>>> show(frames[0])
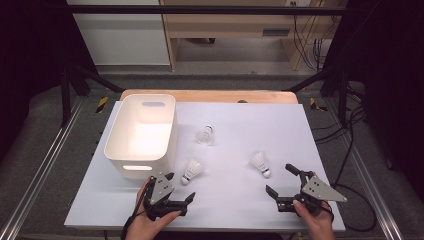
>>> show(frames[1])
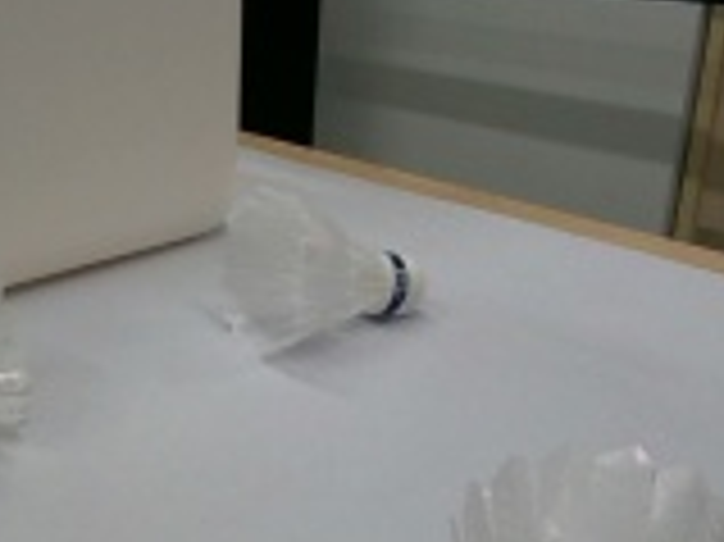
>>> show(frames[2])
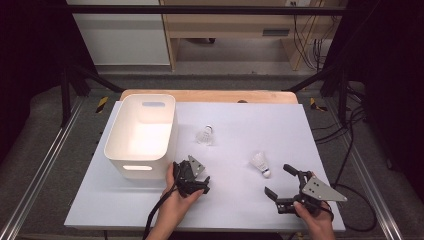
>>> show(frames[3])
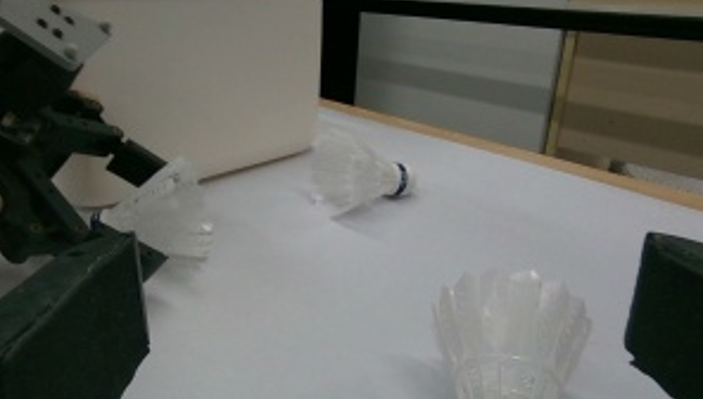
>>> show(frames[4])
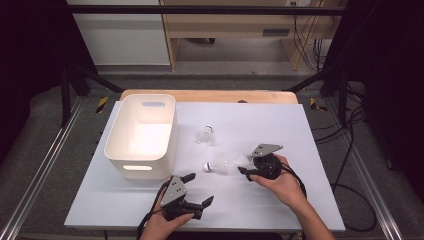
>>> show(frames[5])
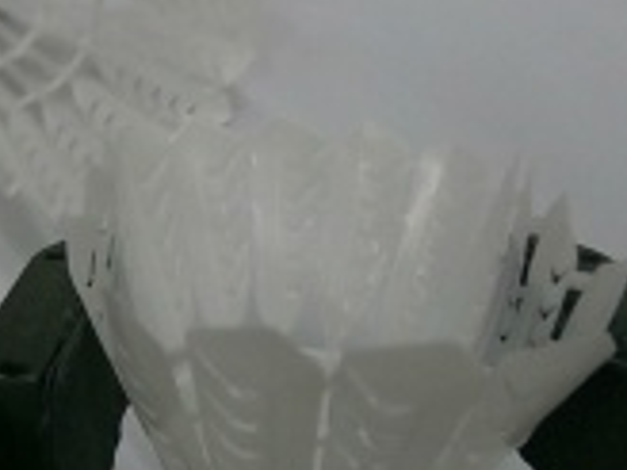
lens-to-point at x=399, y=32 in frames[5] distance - 19 cm
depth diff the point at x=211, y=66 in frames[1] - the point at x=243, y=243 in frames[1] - 7 cm
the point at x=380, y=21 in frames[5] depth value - 19 cm
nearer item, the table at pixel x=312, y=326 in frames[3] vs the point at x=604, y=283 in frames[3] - The table at pixel x=312, y=326 in frames[3]
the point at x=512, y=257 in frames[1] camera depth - 49 cm
